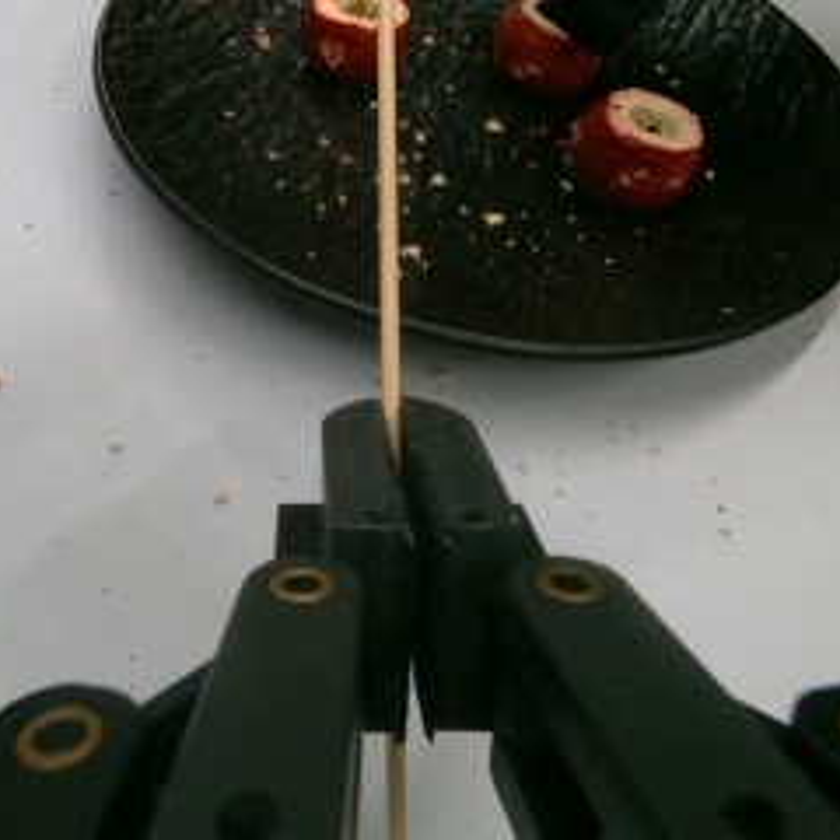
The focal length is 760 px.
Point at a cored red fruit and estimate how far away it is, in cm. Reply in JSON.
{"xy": [635, 145], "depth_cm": 17.9}
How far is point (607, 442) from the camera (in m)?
0.17
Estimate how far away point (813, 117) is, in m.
0.21
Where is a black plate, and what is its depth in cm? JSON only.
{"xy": [551, 274], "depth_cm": 17.4}
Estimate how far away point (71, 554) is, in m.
0.14
